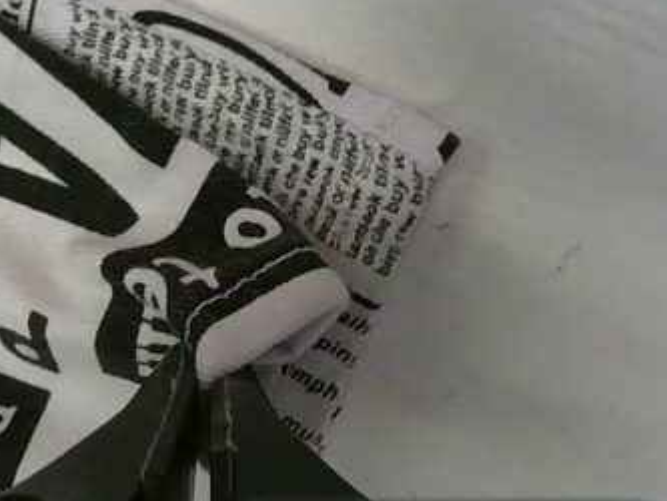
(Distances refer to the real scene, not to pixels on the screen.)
Query: The point at 443,247 to the point at 549,45, how far? Reply in plain English.
Result: The point at 443,247 and the point at 549,45 sit about 41 millimetres from each other.
Query: please estimate depth for the point at 655,285
Reply in plain English.
Result: The point at 655,285 is at a depth of 152 millimetres.
Query: Compute the depth of the point at 591,321 in camera coordinates. Reply in plain English.
Result: In this image, the depth of the point at 591,321 is roughly 156 millimetres.
Query: Is the point at 157,235 less than 66 millimetres out from the lens?
Result: no
Query: The point at 337,391 closer than the point at 549,45?
Result: no
Query: Find the distance between the point at 443,247 and the camera. Reply in plain English.
Result: The estimated depth of the point at 443,247 from the camera is 156 millimetres.
Query: Estimate the true distance between the point at 591,321 and the point at 655,285. Reply in plain English.
Result: distance from the point at 591,321 to the point at 655,285 is roughly 13 millimetres
